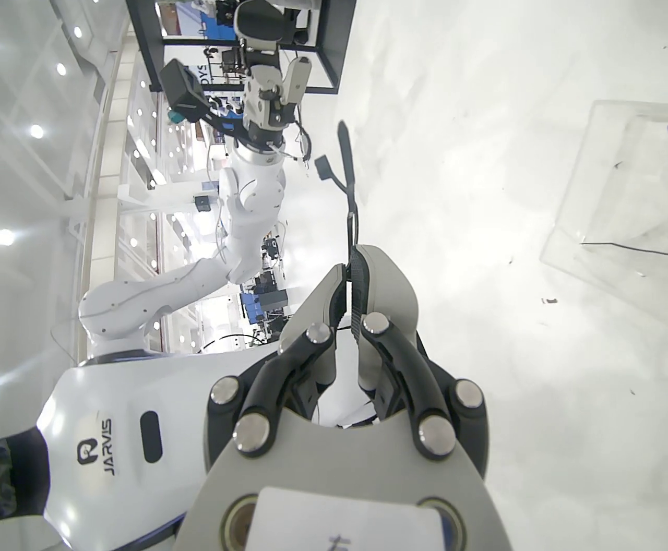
**Question:** what's the real distance the spot at 515,57 to the spot at 366,111
Measure in m. Round it. Answer in JSON.
**Answer:** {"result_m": 0.23}

**Question:** In terms of distance to the camera, which is greater: the spot at 194,85 or the spot at 515,287? Answer in JSON.
**Answer:** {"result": "spot at 194,85"}

**Question:** Would you say the spot at 297,333 is behind the spot at 515,57, depth-wise, from the camera's view? Answer in JSON.
**Answer:** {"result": false}

**Question:** What depth does the camera see the spot at 366,111 at? Measure in m. Round it. Answer in JSON.
**Answer:** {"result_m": 0.38}

**Question:** the depth at the spot at 455,183? Measure in m. Round it. Answer in JSON.
**Answer:** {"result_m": 0.26}

**Question:** What's the depth of the spot at 306,361 in this frame? Measure in m. Round it. Answer in JSON.
**Answer:** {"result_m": 0.07}

**Question:** What is the direct line distance between the spot at 194,85 and the spot at 297,333? Measure in m. Round it. Answer in JSON.
**Answer:** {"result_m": 0.32}

